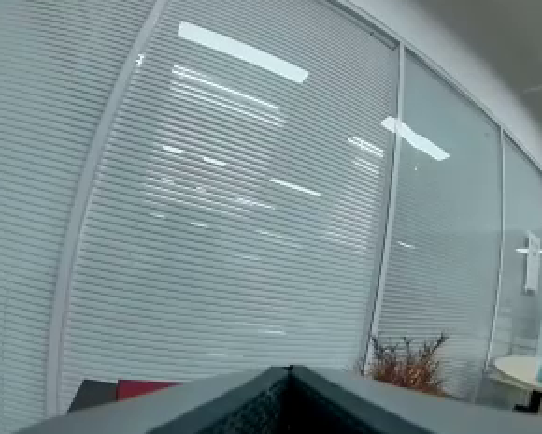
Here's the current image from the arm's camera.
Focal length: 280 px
viewer distance to the surface at 516,120	1.82 m
viewer distance to the surface at 527,150	1.82 m
viewer distance to the surface at 243,115	0.94 m
